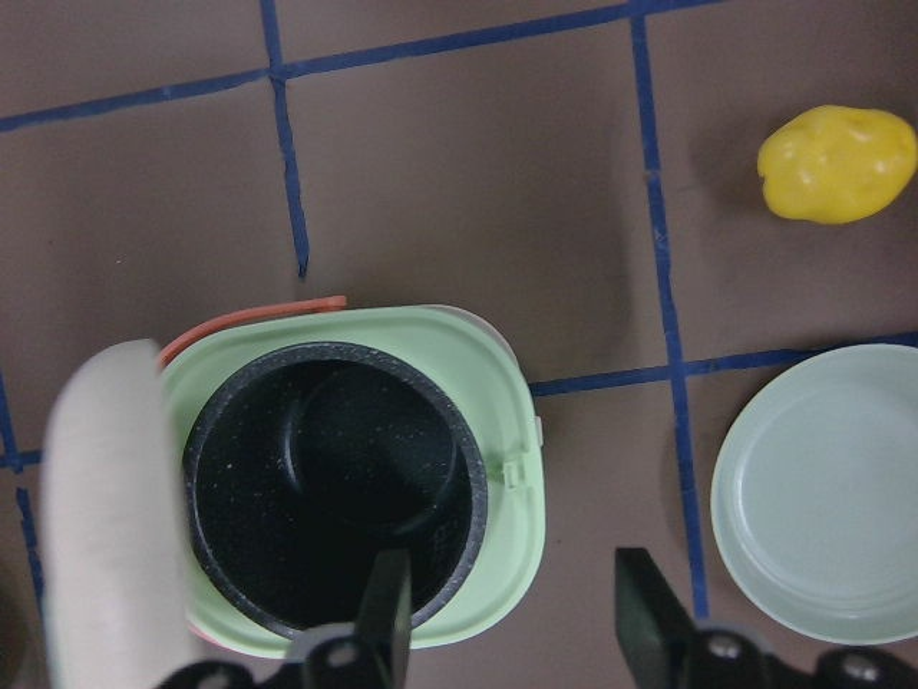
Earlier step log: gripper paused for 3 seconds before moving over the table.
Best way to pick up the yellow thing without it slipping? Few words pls Grip gently around its middle
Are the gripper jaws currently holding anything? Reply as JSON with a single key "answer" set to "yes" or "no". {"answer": "no"}
What is the projected distance from the fingertips to the black inner pot at (337, 481) along the approach direction, in millimeters? Roughly 257 mm.
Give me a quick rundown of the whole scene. A brown surface is marked into a grid with blue tape. A light green cooker-like appliance with a round dark interior sits at the lower left, with a blurry pale object overlapping its left side. A yellow lumpy object is at the upper right, a white round plate is at the lower right, and two dark gripper fingers show at the bottom edge.
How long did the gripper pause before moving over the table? It paused for 3 seconds.
lateral delta fingertips to the black inner pot at (337, 481)
[millimeters] Left 91 mm.
